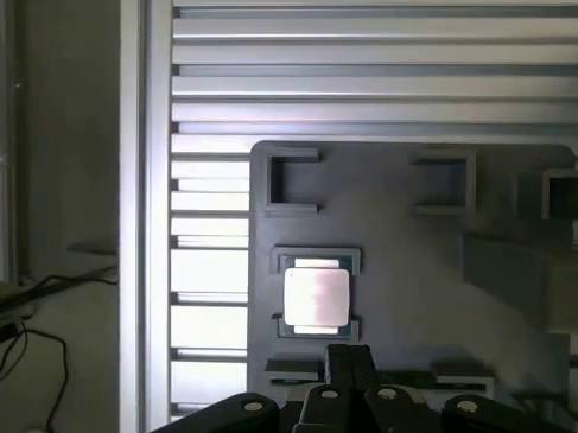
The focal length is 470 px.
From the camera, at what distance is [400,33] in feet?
1.007

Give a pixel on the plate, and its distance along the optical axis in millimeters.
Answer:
[408, 282], 306 millimeters

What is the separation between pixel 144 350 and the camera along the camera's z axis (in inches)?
13.12

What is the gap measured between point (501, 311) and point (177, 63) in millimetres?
275

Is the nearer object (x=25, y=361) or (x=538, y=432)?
(x=538, y=432)

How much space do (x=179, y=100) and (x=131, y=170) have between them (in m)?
0.058

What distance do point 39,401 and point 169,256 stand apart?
1145mm

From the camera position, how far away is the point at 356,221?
307 millimetres

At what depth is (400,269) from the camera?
12.04 inches

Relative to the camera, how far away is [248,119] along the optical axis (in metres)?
0.319

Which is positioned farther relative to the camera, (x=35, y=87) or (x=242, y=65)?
(x=35, y=87)

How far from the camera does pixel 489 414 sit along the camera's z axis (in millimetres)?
99

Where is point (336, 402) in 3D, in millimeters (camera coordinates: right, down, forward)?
(11, 42, 104)

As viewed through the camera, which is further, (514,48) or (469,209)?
(514,48)

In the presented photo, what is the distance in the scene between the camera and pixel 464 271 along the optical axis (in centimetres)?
29.9

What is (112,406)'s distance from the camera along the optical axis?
119.8cm

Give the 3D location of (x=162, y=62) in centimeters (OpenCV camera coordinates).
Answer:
(-8.6, -10.5, 32.2)

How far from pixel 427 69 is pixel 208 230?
0.184 m
